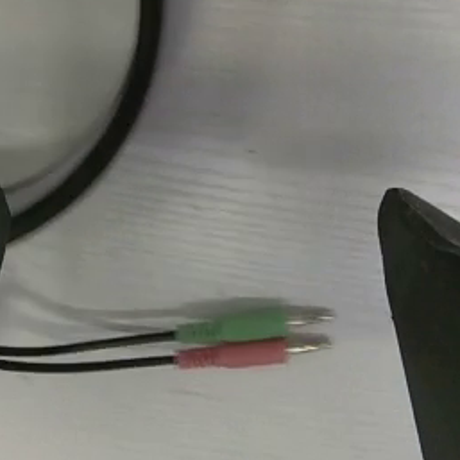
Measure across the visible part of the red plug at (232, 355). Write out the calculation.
True size ≈ 4.9 cm
Opposite edges: (175, 362), (327, 346)
Size in the image = sqrt((327 - 175)^2 + (362 - 346)^2) = 153 px
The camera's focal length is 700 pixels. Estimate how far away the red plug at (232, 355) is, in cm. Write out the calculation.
Depth = focal length * true size / size in the image = 700 * 4.9 / 153 = 22.4 cm
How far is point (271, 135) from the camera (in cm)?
20.7
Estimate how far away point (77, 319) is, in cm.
23.2
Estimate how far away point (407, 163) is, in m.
0.203
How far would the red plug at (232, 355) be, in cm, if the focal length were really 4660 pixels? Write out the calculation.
Depth = focal length * true size / size in the image = 4660 * 4.9 / 153 = 149.2 cm
